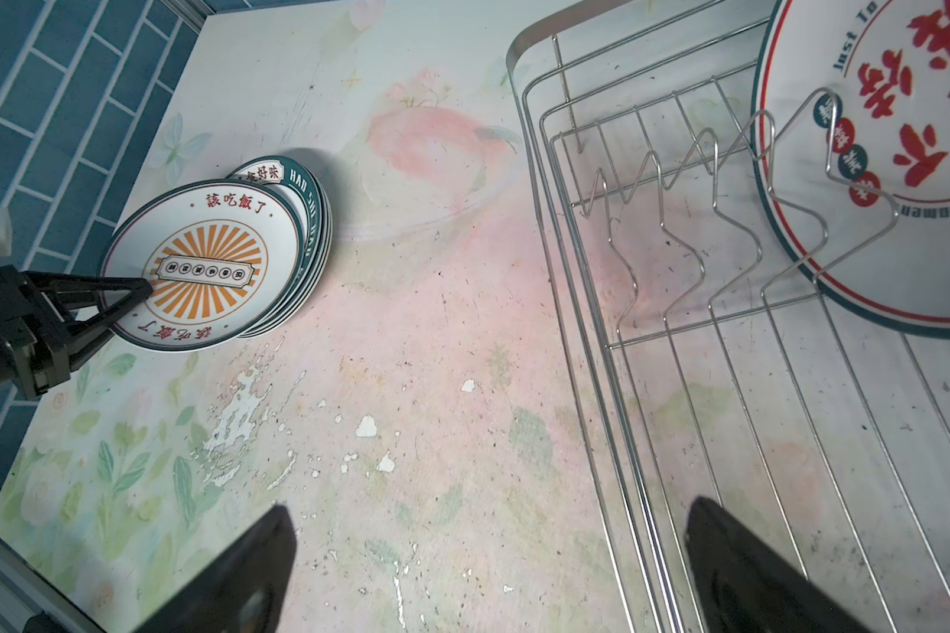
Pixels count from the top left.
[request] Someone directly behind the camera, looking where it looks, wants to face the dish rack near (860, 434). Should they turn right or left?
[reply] right
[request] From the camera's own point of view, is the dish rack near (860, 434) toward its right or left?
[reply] right
